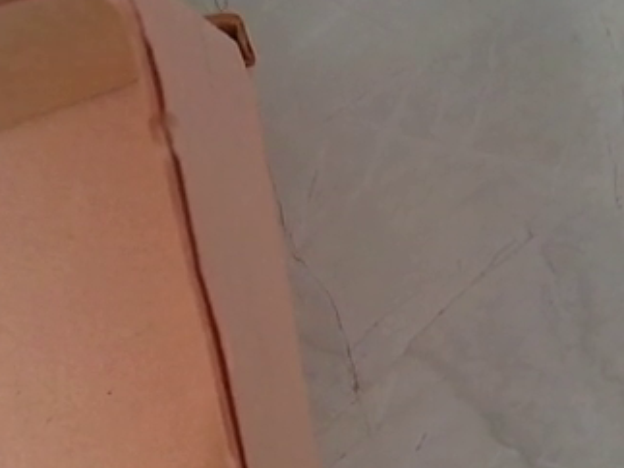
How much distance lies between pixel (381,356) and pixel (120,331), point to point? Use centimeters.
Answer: roughly 12.0 cm
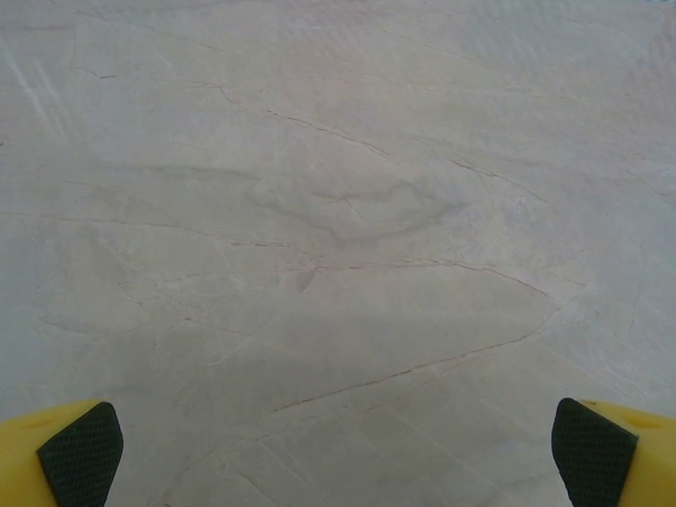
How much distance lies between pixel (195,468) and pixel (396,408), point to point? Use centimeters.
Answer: roughly 6.7 cm
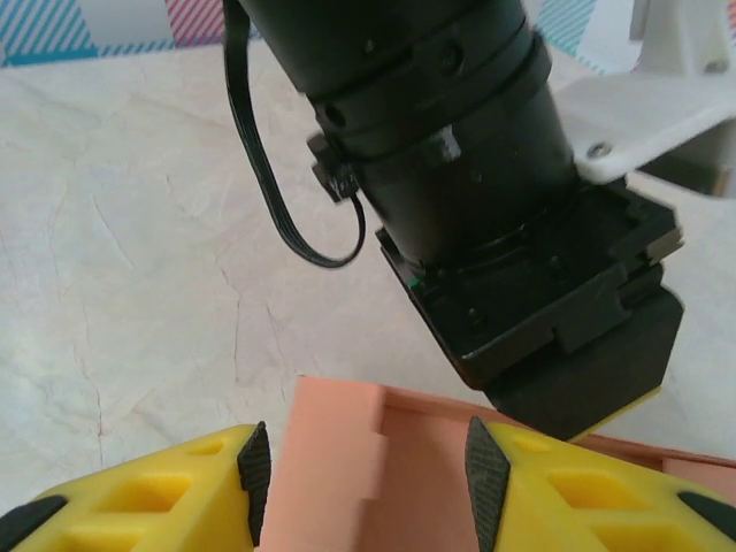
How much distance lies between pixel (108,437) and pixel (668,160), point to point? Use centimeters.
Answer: roughly 25.8 cm
